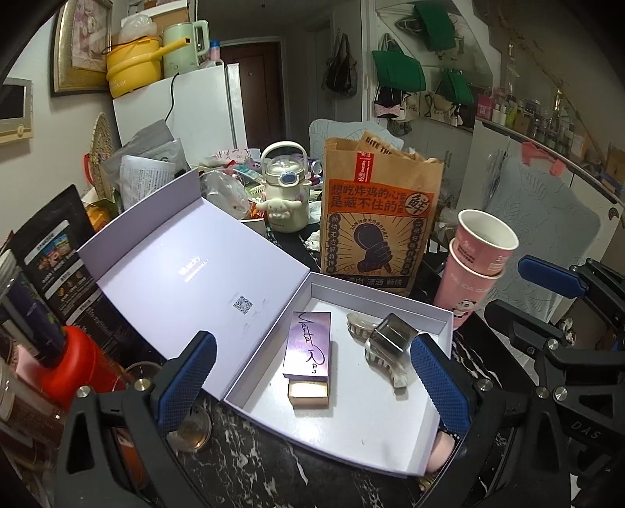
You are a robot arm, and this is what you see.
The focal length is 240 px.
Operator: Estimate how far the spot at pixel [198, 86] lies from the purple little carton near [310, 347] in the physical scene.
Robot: 36.4 inches
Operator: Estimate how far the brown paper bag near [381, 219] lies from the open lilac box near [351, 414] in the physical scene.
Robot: 9.7 inches
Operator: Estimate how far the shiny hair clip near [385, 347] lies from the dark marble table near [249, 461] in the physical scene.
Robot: 8.3 inches
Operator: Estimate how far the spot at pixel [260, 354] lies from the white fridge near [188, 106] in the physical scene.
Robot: 34.6 inches
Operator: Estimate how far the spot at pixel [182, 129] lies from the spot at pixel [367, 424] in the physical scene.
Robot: 39.3 inches
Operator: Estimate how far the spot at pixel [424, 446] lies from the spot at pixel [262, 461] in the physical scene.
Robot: 7.1 inches
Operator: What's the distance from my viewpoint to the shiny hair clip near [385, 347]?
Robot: 9.9 inches
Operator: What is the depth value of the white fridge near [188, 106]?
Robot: 25.6 inches
